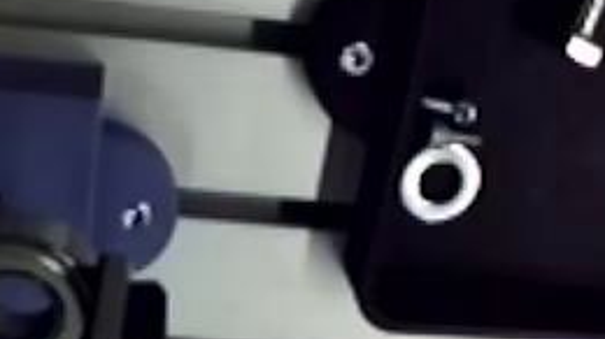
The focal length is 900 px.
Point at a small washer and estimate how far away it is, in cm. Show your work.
Position in the image: (440, 156)
Endpoints: (411, 213), (472, 152)
Size in the image = sqrt((472 - 411)**2 + (213 - 152)**2) = 86 px
True size ~ 2.4 cm
Distance = focal length * true size / size in the image = 900 * 2.4 / 86 = 25.1 cm
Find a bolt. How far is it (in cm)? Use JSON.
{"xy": [354, 61], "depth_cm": 21.9}
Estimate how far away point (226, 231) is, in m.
0.252
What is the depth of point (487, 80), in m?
0.227
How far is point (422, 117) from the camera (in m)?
0.225
